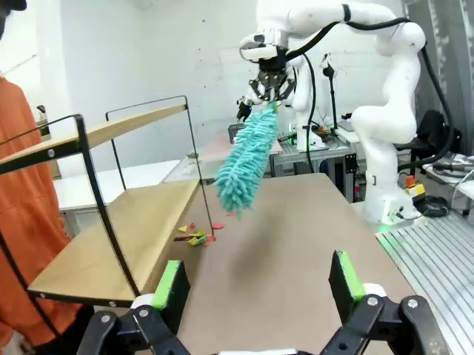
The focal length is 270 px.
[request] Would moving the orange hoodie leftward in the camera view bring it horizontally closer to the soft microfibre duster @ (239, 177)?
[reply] No.
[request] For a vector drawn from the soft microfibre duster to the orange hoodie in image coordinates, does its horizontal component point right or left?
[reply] Left.
